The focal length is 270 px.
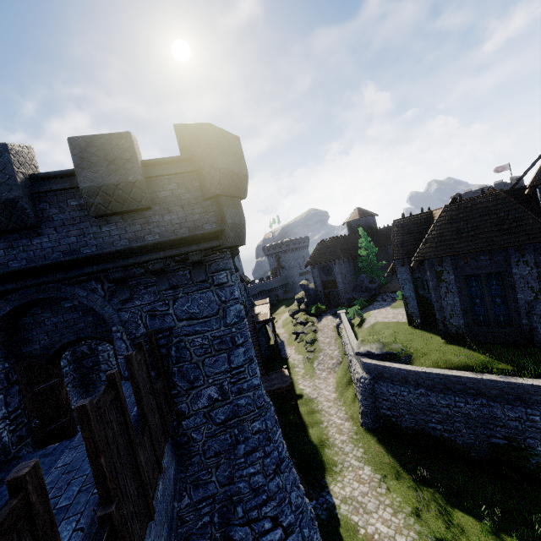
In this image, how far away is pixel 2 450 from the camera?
21.0 feet

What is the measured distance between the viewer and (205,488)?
7688mm

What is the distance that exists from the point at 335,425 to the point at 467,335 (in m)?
11.1

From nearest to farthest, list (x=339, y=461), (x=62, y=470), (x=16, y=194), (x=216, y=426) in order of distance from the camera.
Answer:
(x=62, y=470), (x=16, y=194), (x=216, y=426), (x=339, y=461)

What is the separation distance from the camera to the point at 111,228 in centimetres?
679

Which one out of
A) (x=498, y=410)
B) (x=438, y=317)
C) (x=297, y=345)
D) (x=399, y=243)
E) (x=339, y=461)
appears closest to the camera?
(x=498, y=410)

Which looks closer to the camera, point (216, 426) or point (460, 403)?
point (216, 426)

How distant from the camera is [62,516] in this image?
298 cm

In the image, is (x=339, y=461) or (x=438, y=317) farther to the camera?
(x=438, y=317)

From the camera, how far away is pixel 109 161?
20.9ft

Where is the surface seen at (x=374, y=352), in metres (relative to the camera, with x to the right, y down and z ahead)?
(7.24, 5.71, 18.75)

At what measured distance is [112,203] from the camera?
651cm

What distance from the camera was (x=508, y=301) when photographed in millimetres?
15953

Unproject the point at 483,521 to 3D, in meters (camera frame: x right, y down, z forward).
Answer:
(9.28, 10.89, 11.76)

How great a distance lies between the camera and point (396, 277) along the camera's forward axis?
46.6m

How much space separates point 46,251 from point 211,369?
201 inches

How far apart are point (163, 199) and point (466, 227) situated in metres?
18.2

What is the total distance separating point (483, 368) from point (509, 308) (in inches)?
165

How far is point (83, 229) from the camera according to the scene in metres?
6.63

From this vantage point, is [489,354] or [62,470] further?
[489,354]

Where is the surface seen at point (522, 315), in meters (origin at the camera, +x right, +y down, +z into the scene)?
(14.49, 2.60, 15.53)

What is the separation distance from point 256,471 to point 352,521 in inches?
364

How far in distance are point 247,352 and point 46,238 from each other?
5886mm
